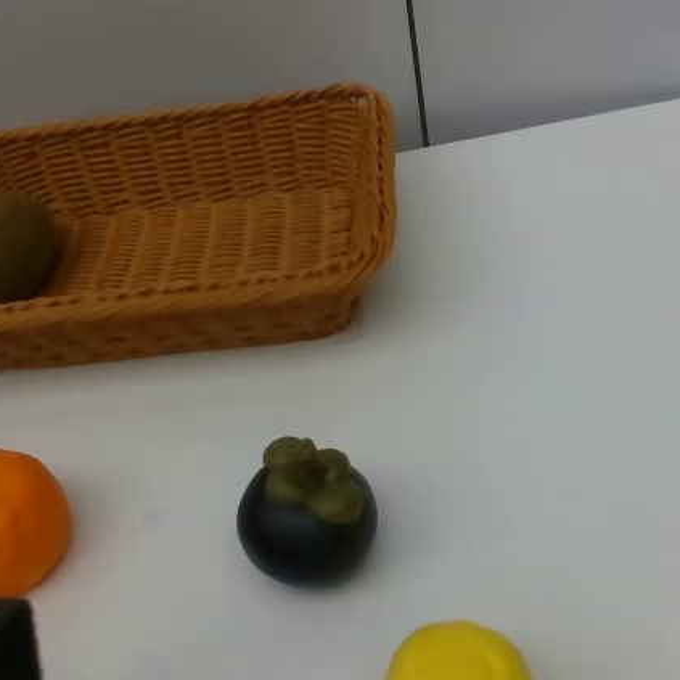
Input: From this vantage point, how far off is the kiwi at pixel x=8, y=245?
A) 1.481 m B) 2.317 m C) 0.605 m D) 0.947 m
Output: C)
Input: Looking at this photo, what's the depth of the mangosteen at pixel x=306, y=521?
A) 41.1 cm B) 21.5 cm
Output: A)
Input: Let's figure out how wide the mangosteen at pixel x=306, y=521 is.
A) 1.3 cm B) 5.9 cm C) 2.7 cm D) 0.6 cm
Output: B)
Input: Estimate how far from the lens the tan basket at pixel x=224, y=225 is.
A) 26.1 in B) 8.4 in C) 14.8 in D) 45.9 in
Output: A)
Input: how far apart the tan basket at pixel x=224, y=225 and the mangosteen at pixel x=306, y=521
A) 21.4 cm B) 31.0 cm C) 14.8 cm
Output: B)
